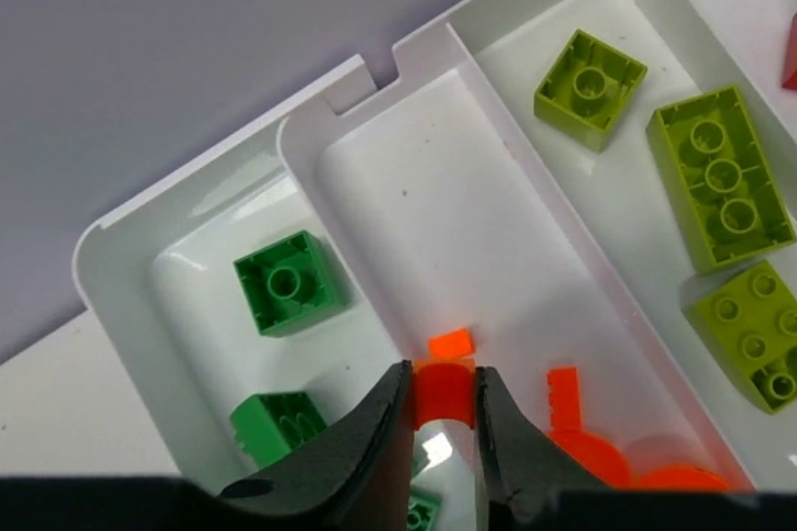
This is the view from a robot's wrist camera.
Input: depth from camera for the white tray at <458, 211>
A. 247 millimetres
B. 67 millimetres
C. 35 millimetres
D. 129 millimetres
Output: A. 247 millimetres
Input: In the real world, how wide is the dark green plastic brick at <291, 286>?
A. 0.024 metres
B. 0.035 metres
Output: B. 0.035 metres
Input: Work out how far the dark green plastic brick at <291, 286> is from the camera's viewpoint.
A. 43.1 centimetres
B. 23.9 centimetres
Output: B. 23.9 centimetres
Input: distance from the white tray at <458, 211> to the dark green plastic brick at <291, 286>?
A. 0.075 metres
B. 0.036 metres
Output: A. 0.075 metres
